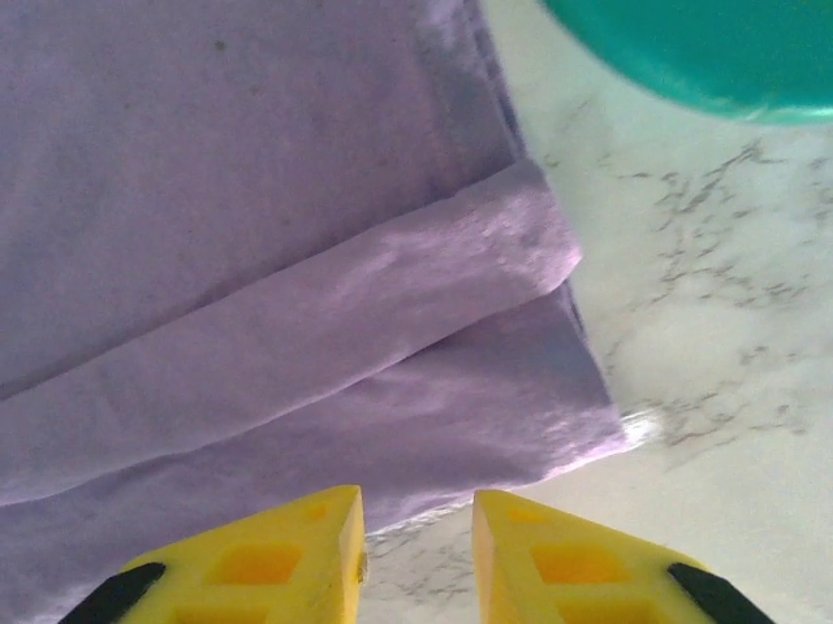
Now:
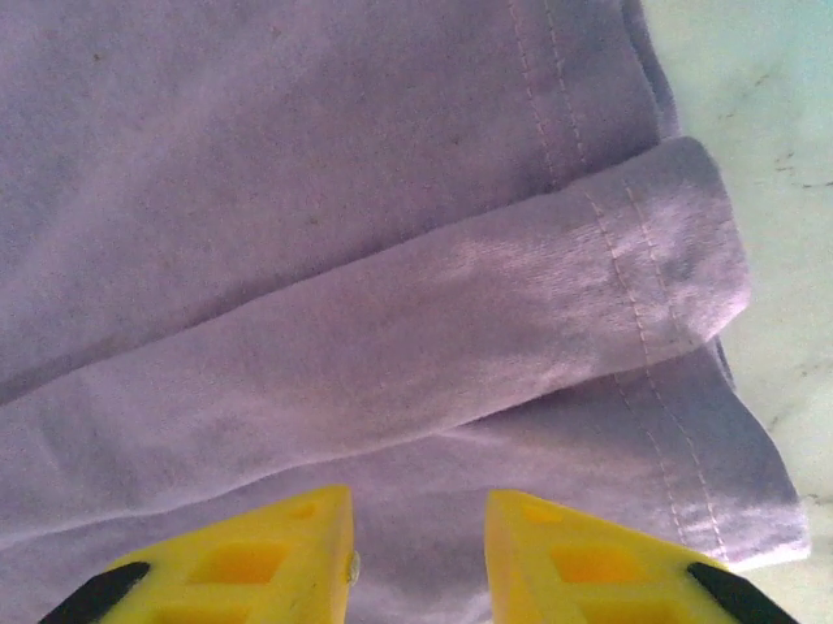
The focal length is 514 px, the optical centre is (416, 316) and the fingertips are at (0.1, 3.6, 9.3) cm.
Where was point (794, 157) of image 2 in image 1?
[610, 157]
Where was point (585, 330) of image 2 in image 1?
[474, 285]
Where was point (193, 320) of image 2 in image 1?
[205, 298]
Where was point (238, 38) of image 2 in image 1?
[228, 93]
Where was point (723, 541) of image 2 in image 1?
[571, 438]
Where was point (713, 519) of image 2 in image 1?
[562, 421]
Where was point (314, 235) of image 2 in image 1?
[288, 232]
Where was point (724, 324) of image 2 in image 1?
[569, 272]
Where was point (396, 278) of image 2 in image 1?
[347, 262]
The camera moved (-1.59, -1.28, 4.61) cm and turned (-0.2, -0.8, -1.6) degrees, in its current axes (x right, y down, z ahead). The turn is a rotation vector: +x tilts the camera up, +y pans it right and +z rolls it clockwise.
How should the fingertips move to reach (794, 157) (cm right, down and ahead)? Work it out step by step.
Match in image 1: (610, 157)
Lens distortion: small
With the camera's turn undone = (610, 157) rotated by (0.2, 0.8, 1.6) degrees = (623, 160)
Disparity in x = 623 - 794 = -171 px
Pixels from centre = 623 - 416 = 207 px
Depth = (focal length × move right - pixels from centre × move ahead) / disparity = (514 × (-1.59) - 207 × 4.61) / (-171) = (-817.26 - 954.27) / (-171) = -1771.53 / (-171) = 10.4 cm
Right of the camera ≈ 7.8 cm
Down from the camera ≈ -3.3 cm
From the fingertips = (right, down, depth) - fingertips = (7.8, -3.3, 10.4) - (0.1, 3.6, 9.3) = (7.7, -6.9, 1.1) cm
Would closing now pinch that exact spot? no
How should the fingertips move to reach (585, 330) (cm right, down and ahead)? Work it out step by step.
Match in image 1: (474, 285)
Lens distortion: small
With the camera's turn undone = (474, 285) rotated by (0.2, 0.8, 1.6) degrees = (482, 285)
Disparity in x = 482 - 585 = -103 px
Pixels from centre = 482 - 416 = 66 px
Depth = (focal length × move right - pixels from centre × move ahead) / disparity = (514 × (-1.59) - 66 × 4.61) / (-103) = (-817.26 - 304.26) / (-103) = -1121.52 / (-103) = 10.9 cm
Right of the camera = (x - centre x) × depth / focal length = (585 - 416) × 10.9 / 514 = 3.6 cm
Down from the camera = (y - centre y) × depth / focal length = (330 - 316) × 10.9 / 514 = 0.3 cm
From the fingertips = (right, down, depth) - fingertips = (3.6, 0.3, 10.9) - (0.1, 3.6, 9.3) = (3.5, -3.3, 1.6) cm
Would closing now pinch that exact spot? no
